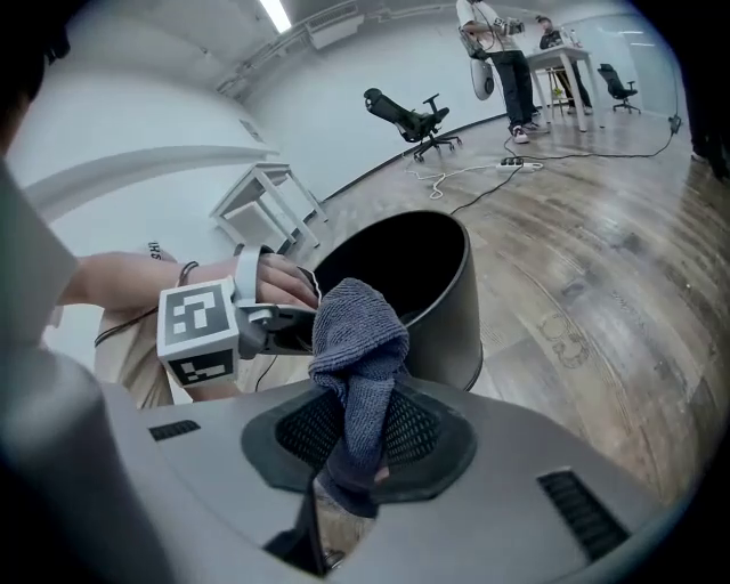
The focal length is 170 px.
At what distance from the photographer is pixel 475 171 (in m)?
0.818

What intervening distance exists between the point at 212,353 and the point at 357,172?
12.414 feet

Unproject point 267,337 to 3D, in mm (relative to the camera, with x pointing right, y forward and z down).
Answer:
(-104, 171, 52)

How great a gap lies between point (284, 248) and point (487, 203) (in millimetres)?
2047

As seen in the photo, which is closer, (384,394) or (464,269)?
(384,394)

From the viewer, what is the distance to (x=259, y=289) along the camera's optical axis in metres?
0.150

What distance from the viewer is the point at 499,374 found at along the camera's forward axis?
0.754ft

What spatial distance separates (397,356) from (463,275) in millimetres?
78

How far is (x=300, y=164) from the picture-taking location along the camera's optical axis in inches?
112.16

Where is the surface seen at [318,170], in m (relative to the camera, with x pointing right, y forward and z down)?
(-0.864, 2.967, -2.345)

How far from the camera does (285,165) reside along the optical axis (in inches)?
55.54

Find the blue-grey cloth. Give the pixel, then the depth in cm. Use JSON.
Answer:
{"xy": [357, 337], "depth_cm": 8.7}

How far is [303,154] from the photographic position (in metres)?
2.730

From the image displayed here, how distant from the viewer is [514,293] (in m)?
0.301

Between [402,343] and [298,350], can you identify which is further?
[298,350]

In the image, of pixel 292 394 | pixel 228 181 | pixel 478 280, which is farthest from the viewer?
pixel 228 181

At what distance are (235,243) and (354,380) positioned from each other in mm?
1741

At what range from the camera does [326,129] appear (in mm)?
2464
